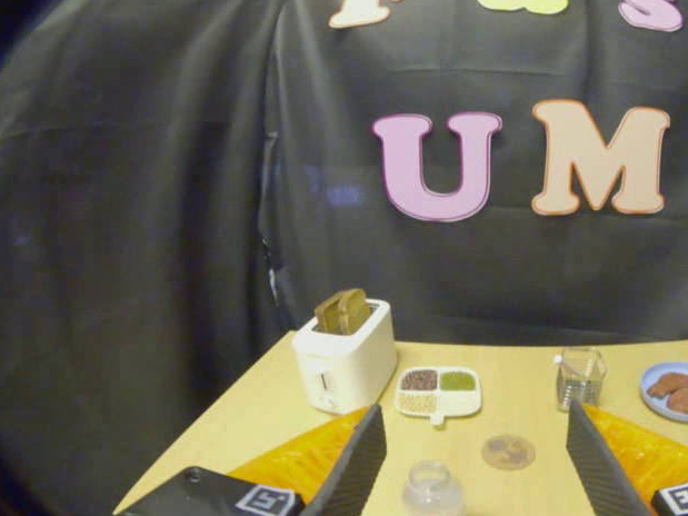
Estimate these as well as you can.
Please tell me the depth of the bottle seen at x=435, y=505 as seen from the camera.
A: 26 centimetres B: 14 centimetres C: 7 centimetres D: 4 centimetres
=> A
Is the cup seen at x=580, y=378 farther from the camera than the sectioned dish seen at x=438, y=393, or is it the other way around?
A: the cup B: the sectioned dish
=> B
what depth is the coaster seen at x=508, y=452 at
A: 90 centimetres B: 44 centimetres
=> B
camera to the spot at x=424, y=376 longer than camera to the toaster seen at x=344, y=364?
A: No B: Yes
=> B
